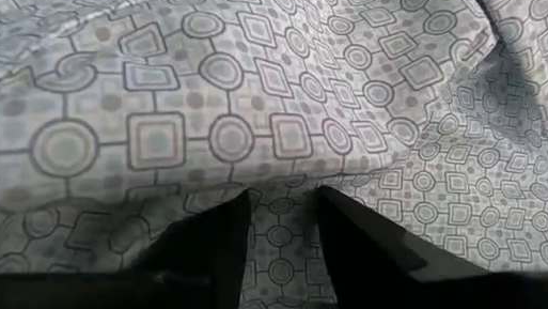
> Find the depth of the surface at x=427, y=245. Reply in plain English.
Estimated at 7.1 centimeters.
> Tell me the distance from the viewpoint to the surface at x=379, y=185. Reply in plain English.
About 12.4 centimeters.
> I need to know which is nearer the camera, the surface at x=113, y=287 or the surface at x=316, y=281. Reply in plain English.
The nearer one is the surface at x=113, y=287.
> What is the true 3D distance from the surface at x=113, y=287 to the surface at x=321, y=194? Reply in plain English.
7.5 centimeters
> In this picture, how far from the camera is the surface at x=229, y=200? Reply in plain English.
9.4 centimeters, roughly.
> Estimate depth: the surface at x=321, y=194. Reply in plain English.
I'd estimate 10.3 centimeters.
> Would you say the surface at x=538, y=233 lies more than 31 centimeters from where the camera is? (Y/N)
N
